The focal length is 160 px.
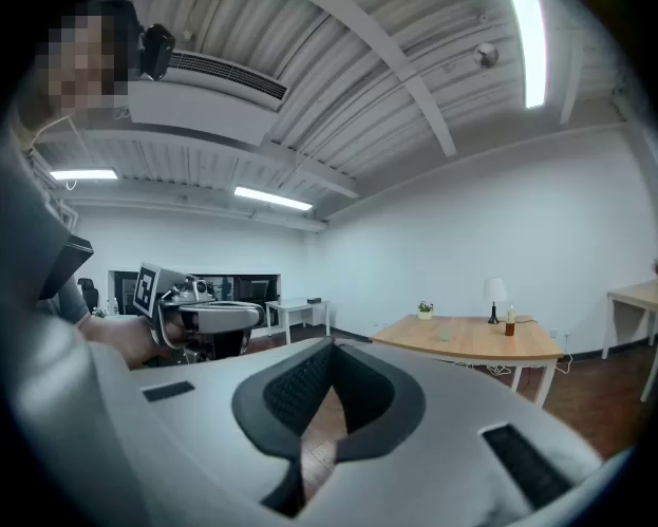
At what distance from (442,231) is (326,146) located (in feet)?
5.795

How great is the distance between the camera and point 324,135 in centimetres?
153.1

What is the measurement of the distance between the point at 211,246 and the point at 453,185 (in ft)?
12.613

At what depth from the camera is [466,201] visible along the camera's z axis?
141.5 centimetres

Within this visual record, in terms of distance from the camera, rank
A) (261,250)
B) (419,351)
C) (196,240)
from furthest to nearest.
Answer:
1. (261,250)
2. (196,240)
3. (419,351)

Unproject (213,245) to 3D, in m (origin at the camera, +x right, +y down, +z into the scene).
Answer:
(-2.120, -0.322, 2.577)

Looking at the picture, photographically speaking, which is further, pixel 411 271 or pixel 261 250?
pixel 261 250

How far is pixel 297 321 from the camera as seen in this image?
3534mm

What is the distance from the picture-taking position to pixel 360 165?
7.000ft

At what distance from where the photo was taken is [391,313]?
2.222 meters

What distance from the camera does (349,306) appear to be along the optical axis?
287.9 cm

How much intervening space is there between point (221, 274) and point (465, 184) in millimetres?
3962

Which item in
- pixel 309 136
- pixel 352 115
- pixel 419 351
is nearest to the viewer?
pixel 419 351

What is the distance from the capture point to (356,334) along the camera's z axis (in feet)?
8.939

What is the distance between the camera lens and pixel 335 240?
3.151m

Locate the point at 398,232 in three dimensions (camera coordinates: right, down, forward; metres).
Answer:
(0.987, -0.433, 2.129)

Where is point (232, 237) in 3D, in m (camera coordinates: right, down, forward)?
(-1.853, -0.503, 2.801)

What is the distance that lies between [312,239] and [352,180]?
1611 mm

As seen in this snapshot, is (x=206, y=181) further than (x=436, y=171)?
Yes

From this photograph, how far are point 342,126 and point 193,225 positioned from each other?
9.395ft

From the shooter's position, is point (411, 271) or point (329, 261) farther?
point (329, 261)

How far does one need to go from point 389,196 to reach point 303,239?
86.98 inches

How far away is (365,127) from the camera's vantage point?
4.653ft
